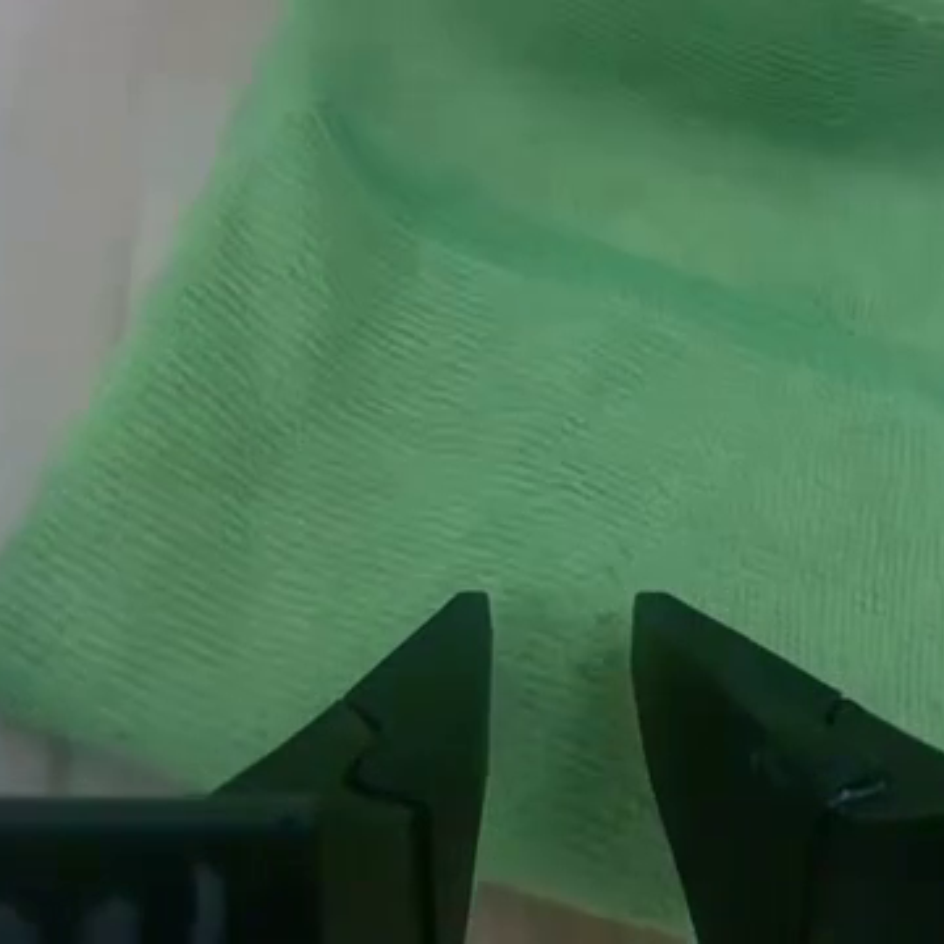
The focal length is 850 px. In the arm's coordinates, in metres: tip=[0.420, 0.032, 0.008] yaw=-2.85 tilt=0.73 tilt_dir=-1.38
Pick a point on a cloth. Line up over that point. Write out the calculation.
Cloth: pixel (767, 305)
Going straight down, the gripper lands at: (553, 633)
Gap right in the picture: about 0.035 m
Gap up in the picture: about 0.053 m
Picture right, in the arm's axes = (cos(yaw), sin(yaw)) = (cos(-2.85), sin(-2.85)) = (-0.958, -0.287)
Picture up, in the arm's axes = (-sin(yaw), cos(yaw)) = (0.287, -0.958)
Move = gap right * picture right + gap up * picture up = 0.035 * (-0.958, -0.287) + 0.053 * (0.287, -0.958) = (-0.018, -0.061) m
Target = tip + move = (0.420, 0.032) + (-0.018, -0.061) = (0.402, -0.029) m
Distance to move = sqrt((-0.018)^2 + (-0.061)^2) = 0.064 m
Lined up before the move (within 0.02 m)? 0.064 >= 0.02, so no
